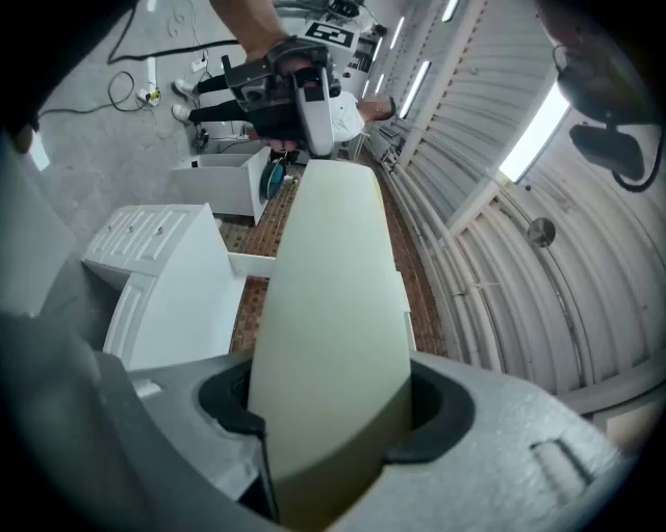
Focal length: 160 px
In the comparison between the surface at (x=398, y=382) and the surface at (x=236, y=177), the closer to the camera is the surface at (x=398, y=382).
In the comparison between the surface at (x=239, y=263) and the box at (x=334, y=291), the closer to the camera is the box at (x=334, y=291).
In the comparison between the surface at (x=420, y=374) and the surface at (x=461, y=151), the closer to the camera is the surface at (x=420, y=374).
In the comparison between the surface at (x=388, y=136) and the surface at (x=464, y=280), the closer to the camera is the surface at (x=464, y=280).
The actual distance between the surface at (x=398, y=382) and the box at (x=334, y=291) is close to 0.06 meters.
The Euclidean distance from the surface at (x=420, y=374) to the surface at (x=239, y=263) measures 1.21 meters.
